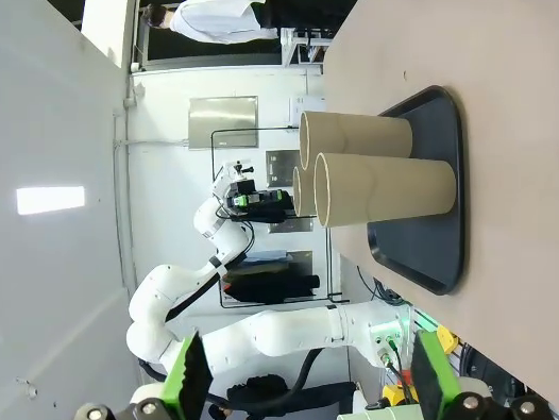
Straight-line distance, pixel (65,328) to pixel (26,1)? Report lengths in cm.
245.6 centimetres
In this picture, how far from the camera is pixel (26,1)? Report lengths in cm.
204.8 centimetres
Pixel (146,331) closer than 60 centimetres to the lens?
no
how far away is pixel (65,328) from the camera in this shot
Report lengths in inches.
101.7 inches
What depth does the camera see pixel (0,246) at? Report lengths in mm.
1921 millimetres
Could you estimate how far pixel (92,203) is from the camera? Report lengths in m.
3.337 metres
